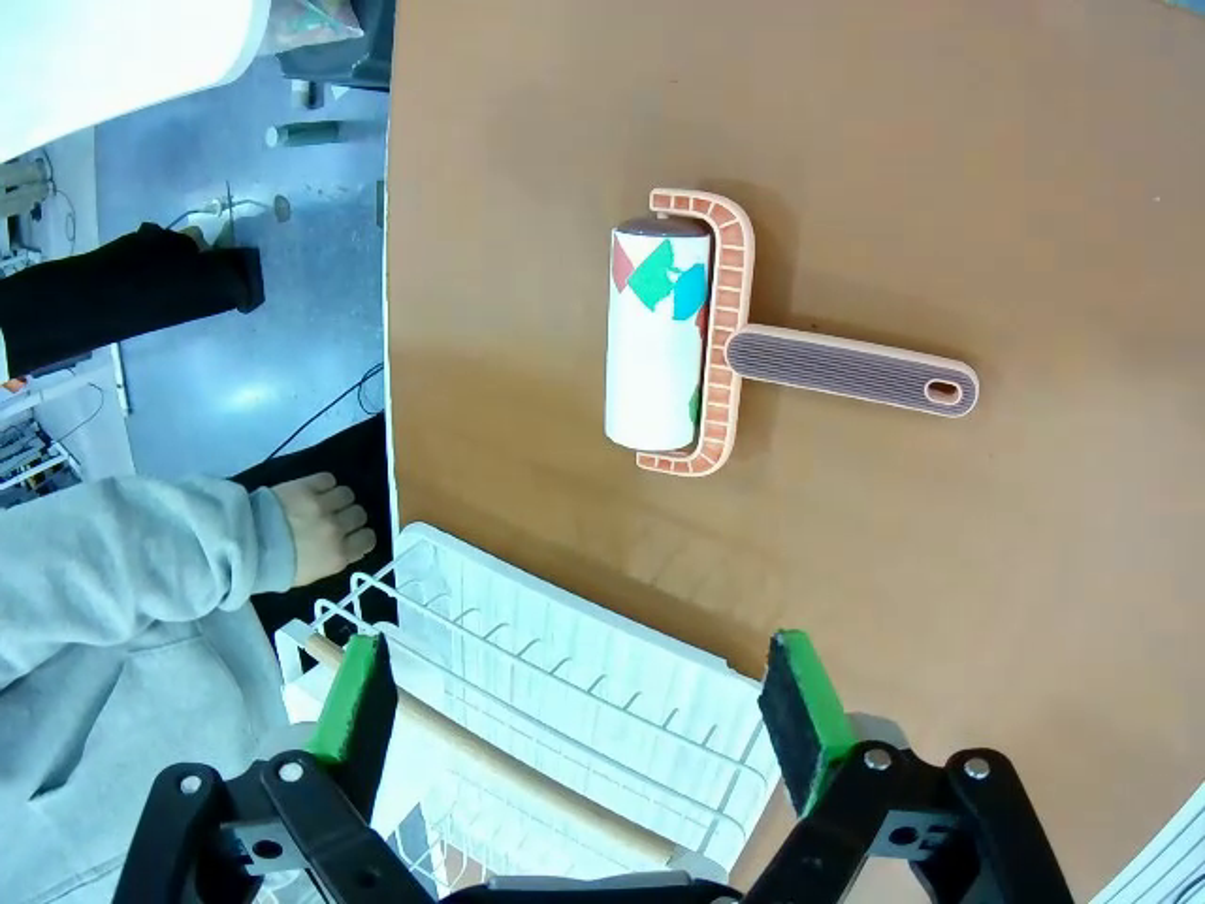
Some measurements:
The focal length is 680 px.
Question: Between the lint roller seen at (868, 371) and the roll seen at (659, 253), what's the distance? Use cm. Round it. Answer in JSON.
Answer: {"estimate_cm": 11}

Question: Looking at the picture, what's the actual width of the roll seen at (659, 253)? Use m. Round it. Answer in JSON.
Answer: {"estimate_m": 0.04}

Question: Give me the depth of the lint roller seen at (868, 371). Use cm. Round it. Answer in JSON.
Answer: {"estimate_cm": 28}

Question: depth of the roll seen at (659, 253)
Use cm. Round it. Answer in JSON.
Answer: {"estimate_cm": 28}

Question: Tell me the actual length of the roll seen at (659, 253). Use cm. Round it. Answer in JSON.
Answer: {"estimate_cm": 11}

